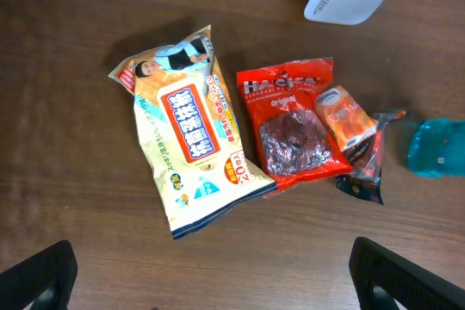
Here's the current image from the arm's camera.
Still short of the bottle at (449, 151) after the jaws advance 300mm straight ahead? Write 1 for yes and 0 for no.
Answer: 0
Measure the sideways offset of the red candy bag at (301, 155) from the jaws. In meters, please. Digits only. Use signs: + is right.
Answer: 0.102
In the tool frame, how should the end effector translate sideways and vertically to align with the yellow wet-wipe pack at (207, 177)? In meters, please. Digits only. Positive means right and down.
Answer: [-0.008, 0.096]
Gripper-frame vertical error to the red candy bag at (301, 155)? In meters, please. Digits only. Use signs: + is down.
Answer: 0.072
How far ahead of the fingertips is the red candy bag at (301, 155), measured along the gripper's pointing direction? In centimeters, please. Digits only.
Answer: 22.3
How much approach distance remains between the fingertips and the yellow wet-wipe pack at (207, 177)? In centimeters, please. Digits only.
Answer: 21.3
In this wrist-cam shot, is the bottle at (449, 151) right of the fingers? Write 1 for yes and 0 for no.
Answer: 1
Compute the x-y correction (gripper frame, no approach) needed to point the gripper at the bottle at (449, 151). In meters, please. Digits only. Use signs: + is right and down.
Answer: [0.261, 0.060]
